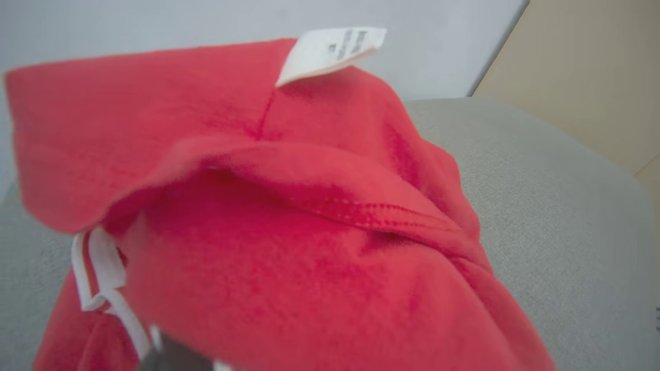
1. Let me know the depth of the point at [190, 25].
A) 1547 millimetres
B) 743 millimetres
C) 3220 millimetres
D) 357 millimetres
D
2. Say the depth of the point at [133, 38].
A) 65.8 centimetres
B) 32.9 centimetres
B
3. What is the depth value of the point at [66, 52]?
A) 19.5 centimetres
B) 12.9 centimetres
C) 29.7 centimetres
C
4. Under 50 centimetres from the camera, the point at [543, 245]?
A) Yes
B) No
A
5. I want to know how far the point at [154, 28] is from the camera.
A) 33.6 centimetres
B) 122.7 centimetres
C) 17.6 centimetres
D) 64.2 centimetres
A
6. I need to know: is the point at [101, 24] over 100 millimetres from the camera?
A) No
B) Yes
B
